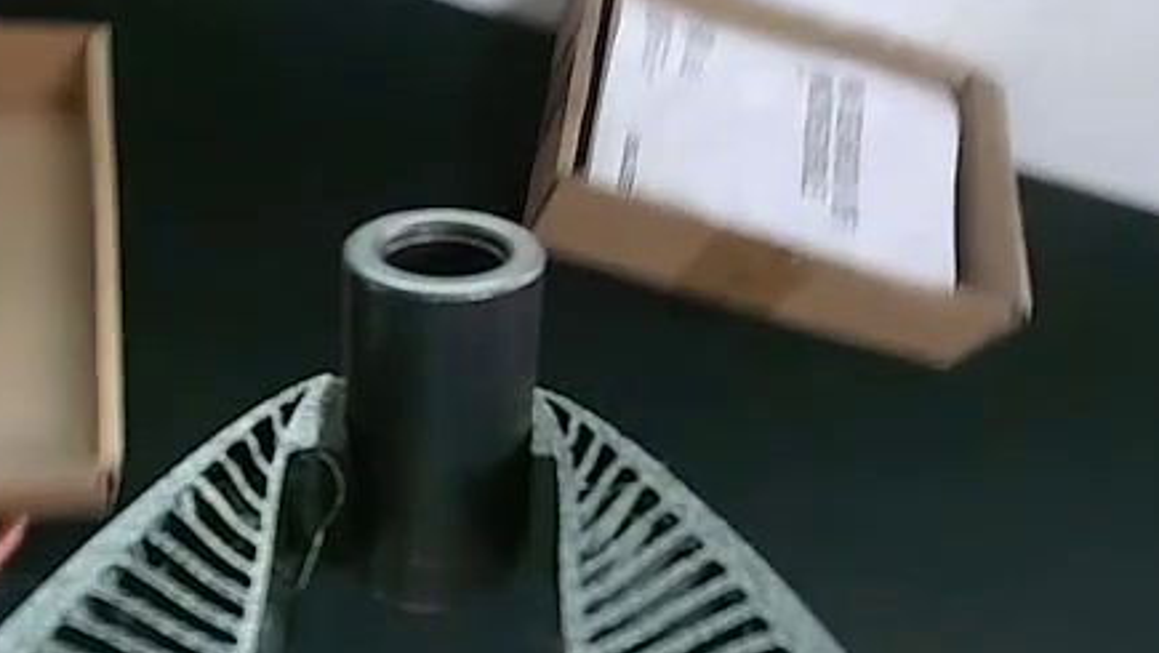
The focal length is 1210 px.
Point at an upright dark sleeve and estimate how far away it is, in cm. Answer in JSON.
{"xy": [438, 310], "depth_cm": 11.5}
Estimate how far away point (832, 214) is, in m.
0.458
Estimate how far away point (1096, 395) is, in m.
0.499
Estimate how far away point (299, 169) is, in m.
0.457
